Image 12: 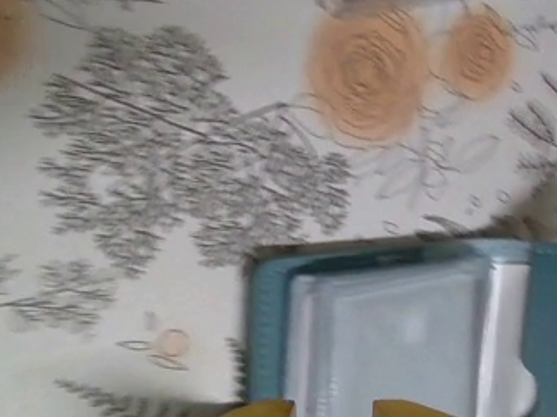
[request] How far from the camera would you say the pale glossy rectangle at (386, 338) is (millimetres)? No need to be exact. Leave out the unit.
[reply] 190
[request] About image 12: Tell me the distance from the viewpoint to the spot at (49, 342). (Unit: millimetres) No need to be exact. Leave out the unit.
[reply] 160
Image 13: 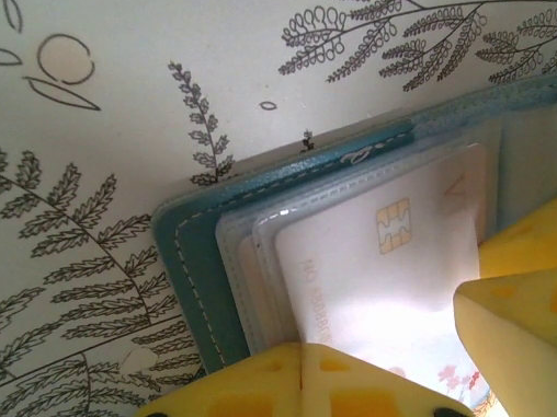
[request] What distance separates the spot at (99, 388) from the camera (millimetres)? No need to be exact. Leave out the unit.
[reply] 86
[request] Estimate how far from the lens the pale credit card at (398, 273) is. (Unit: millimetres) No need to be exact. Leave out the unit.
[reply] 96
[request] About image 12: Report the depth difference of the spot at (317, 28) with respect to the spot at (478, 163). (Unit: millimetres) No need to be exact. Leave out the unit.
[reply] -36
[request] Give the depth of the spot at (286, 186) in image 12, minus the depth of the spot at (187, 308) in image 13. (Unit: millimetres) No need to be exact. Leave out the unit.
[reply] 97
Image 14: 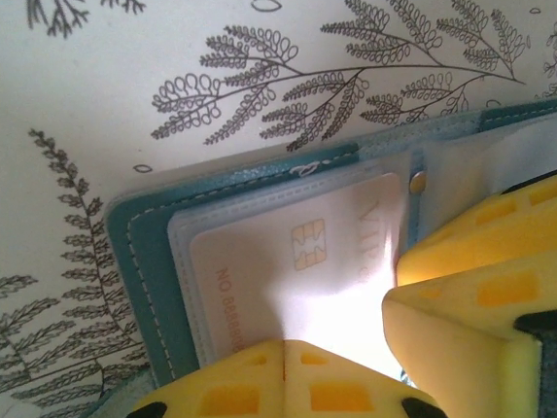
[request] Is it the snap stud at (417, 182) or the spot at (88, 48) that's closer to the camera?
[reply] spot at (88, 48)
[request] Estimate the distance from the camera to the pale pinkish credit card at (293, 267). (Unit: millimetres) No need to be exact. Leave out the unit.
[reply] 89
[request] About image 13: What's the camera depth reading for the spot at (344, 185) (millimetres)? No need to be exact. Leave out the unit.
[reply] 85
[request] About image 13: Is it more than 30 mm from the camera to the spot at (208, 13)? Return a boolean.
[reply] true
